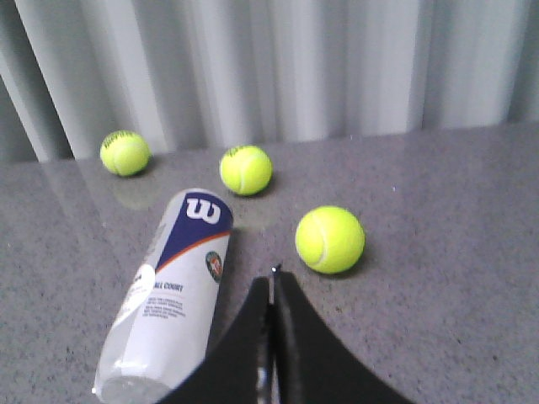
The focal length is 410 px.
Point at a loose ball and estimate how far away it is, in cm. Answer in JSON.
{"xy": [330, 240], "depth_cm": 38.1}
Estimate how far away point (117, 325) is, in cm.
30.4
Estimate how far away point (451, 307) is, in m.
0.369
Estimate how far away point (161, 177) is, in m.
0.622
